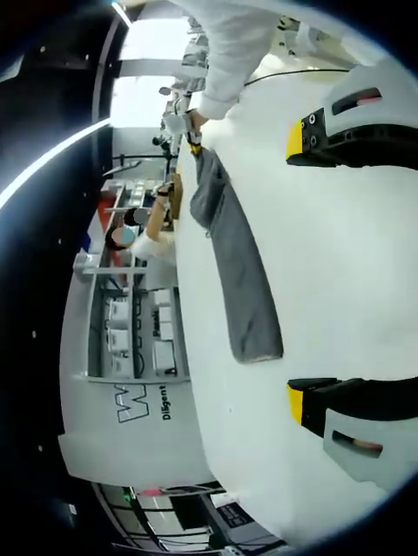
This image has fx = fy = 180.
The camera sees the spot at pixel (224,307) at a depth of 17.9 inches.
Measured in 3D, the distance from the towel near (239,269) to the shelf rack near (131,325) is 80.4 inches.
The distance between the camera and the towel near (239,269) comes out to 13.8 inches.
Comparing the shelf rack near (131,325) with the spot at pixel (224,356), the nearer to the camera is the spot at pixel (224,356).
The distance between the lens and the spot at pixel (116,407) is 71.9 inches.
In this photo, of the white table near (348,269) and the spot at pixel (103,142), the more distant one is the spot at pixel (103,142).
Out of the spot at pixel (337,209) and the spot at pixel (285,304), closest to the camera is the spot at pixel (337,209).
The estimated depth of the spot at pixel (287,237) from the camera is 8.9 inches.
